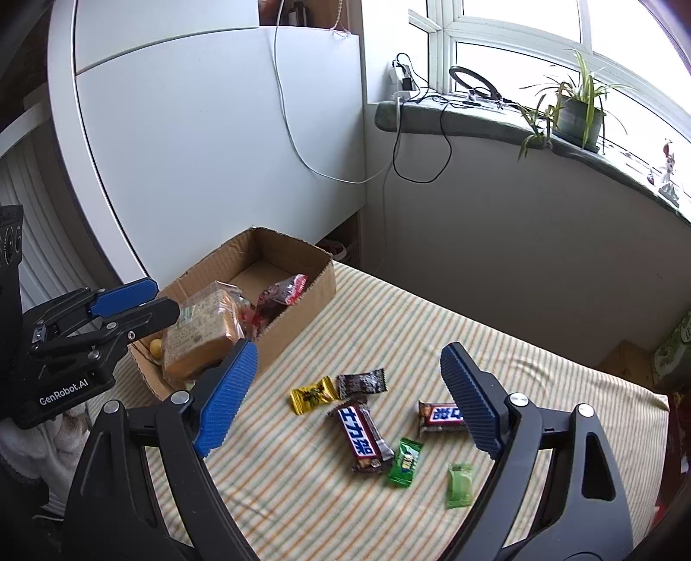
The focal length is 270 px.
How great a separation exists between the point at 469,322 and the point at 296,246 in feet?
0.823

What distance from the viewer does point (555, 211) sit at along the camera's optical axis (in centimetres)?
45.3

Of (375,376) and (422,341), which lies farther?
(422,341)

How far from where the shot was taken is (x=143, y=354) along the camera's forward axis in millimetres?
251

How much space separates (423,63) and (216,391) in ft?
4.335

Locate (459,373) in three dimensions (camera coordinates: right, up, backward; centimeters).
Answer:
(4.2, -3.8, -8.9)

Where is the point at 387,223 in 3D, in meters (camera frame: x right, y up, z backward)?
(0.118, 0.146, -0.775)

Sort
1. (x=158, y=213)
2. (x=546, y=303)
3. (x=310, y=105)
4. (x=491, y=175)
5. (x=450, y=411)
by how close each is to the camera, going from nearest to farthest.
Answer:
(x=450, y=411)
(x=158, y=213)
(x=310, y=105)
(x=491, y=175)
(x=546, y=303)

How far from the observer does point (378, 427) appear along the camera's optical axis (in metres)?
0.226

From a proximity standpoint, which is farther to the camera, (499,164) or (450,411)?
(499,164)

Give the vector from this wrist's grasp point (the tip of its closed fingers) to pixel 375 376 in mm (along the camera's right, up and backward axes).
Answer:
(28, -71, -131)

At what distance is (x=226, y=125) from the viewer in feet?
1.131

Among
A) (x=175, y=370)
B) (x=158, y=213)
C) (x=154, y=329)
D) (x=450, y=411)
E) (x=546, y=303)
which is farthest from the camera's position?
(x=546, y=303)

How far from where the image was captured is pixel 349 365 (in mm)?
280

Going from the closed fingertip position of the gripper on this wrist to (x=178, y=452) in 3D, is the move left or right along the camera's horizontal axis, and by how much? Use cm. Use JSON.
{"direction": "left", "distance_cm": 4.5}

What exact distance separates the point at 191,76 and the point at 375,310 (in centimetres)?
42.6

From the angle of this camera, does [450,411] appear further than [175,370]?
No

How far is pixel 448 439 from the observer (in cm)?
20.8

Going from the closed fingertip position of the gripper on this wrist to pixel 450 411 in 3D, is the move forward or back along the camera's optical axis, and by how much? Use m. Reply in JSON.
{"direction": "forward", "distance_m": 0.084}

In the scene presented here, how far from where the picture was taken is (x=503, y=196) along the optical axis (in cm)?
52.1

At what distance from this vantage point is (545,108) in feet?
1.130

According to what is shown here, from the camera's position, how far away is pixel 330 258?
320 mm

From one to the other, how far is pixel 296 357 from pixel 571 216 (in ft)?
2.039

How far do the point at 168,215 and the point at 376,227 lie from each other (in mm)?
604

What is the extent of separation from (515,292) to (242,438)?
0.709 meters

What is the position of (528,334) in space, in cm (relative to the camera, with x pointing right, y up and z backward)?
(55.5, -19.0, -66.4)

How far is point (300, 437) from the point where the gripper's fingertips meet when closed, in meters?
0.161
